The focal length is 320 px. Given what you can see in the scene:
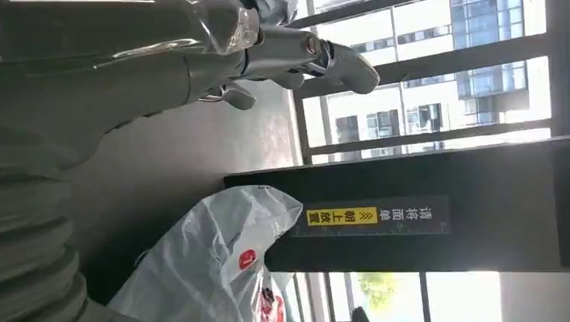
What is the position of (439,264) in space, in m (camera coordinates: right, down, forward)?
(0.184, 0.123, 0.367)

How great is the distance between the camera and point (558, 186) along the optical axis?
0.316m

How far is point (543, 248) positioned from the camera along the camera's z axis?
1.068 feet

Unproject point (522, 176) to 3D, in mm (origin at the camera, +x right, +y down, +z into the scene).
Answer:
(256, 17, 328)

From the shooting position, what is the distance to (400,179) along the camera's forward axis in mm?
378

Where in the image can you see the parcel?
(209, 264)

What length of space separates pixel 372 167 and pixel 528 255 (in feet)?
0.634

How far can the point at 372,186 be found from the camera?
15.38 inches

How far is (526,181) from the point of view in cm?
32.7

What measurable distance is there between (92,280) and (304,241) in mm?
250

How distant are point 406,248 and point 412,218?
0.038 metres

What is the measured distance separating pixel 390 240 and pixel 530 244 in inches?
5.82

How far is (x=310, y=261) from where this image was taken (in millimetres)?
431

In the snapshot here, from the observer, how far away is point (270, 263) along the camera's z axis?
1.494 ft

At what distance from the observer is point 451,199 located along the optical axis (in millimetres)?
356
